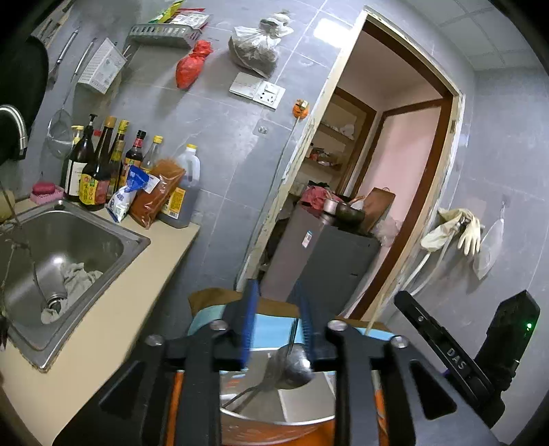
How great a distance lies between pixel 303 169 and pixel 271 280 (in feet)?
3.69

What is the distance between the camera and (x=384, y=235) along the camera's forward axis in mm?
1166

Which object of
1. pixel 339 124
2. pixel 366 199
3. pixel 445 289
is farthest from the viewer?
pixel 339 124

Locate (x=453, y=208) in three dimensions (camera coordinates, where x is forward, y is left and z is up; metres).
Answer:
(0.806, -0.934, 0.121)

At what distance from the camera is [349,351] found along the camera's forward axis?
6.4 cm

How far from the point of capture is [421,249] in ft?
2.89

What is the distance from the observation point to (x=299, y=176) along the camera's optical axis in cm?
203.2

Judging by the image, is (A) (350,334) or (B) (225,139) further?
(B) (225,139)

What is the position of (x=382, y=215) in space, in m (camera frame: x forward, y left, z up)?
(1.368, -0.766, 0.116)

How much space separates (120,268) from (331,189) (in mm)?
2030

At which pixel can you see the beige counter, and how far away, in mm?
(113, 323), 213 mm

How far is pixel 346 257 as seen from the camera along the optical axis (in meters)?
1.26

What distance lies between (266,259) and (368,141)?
153.7 centimetres

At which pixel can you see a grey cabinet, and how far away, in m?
[323, 261], 1.234 m

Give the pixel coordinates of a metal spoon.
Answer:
(292, 364)

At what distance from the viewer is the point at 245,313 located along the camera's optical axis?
9.0 cm

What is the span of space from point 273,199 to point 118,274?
541 mm

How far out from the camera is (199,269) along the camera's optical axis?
2.471ft

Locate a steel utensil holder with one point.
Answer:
(275,408)

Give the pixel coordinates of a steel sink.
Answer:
(69, 247)

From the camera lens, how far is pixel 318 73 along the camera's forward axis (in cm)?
58.7

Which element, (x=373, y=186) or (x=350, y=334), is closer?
(x=350, y=334)
